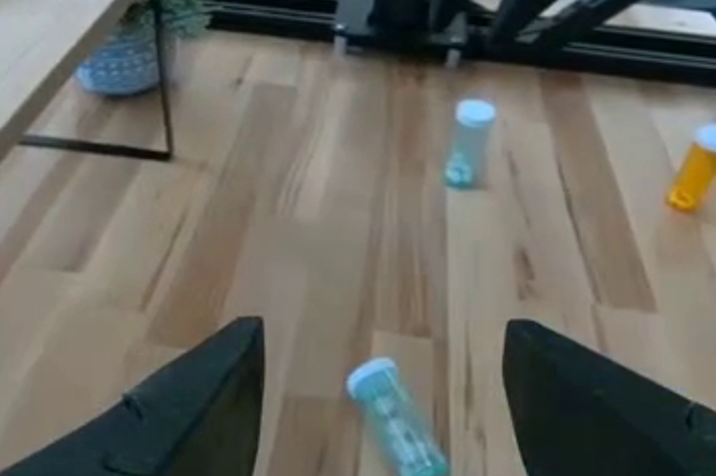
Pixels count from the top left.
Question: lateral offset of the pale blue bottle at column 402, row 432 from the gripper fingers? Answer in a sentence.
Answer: The TCP must translate sideways to align with the pale blue bottle at column 402, row 432, by 21 mm right.

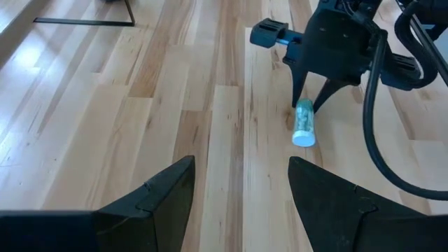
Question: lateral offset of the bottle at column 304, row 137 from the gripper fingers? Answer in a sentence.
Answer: The TCP must translate sideways to align with the bottle at column 304, row 137, by 83 mm right.

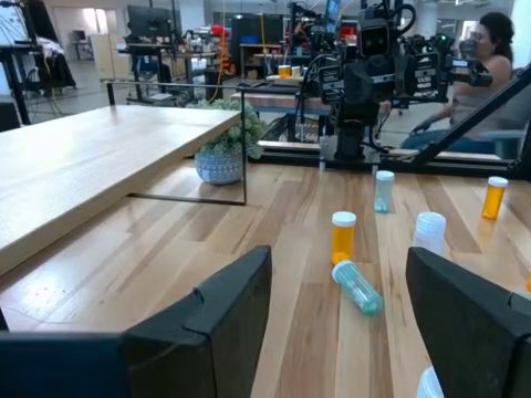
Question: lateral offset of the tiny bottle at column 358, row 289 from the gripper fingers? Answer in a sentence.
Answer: The TCP must translate sideways to align with the tiny bottle at column 358, row 289, by 35 mm right.

